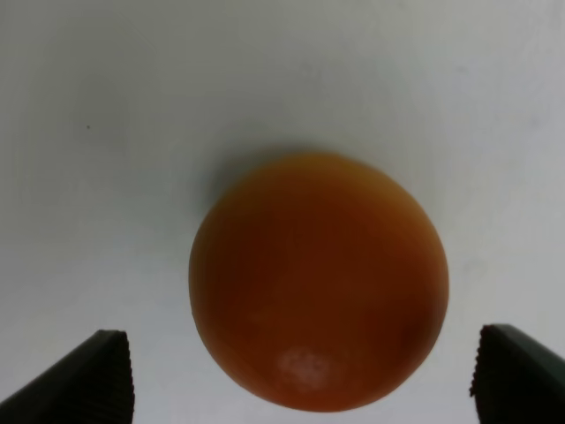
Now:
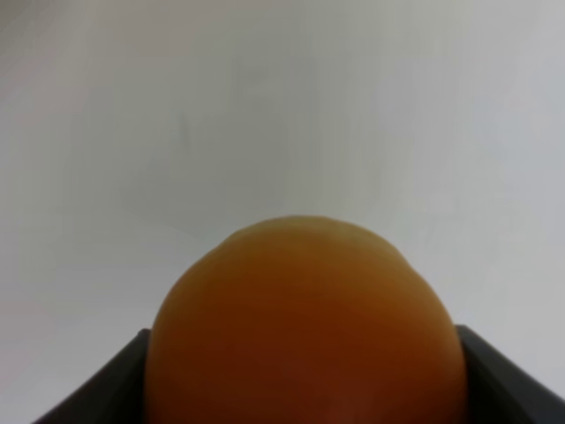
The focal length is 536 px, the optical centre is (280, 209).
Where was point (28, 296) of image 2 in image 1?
[87, 165]
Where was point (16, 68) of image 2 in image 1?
out of view
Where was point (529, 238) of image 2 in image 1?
out of view
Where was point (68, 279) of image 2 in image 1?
[141, 145]
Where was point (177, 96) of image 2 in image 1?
out of view
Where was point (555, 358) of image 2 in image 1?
out of view
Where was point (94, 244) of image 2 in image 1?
[180, 99]
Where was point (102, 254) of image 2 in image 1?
[189, 114]
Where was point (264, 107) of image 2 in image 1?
out of view
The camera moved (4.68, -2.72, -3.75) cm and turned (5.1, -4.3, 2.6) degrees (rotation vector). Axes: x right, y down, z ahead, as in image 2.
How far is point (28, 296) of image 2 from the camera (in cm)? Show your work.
Match in image 1: (87, 165)
Lens distortion: small
Without the rotation = (87, 165) rotated by (-5.1, 4.3, -2.6) degrees = (131, 221)
Disparity in x = 131 − 28 = 103 px
Pixels from centre = 131 − 280 = -149 px
Depth = (focal length × move right − pixels from centre × move ahead) ÷ disparity = (536 × 4.68 − (-149) × (-3.75)) ÷ 103 = (2508.48 − 558.75) ÷ 103 = 1949.73 ÷ 103 = 18.9 cm
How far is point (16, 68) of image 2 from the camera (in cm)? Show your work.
Match in image 1: out of view, so can't triangulate
Depth ≈ 16.5 cm
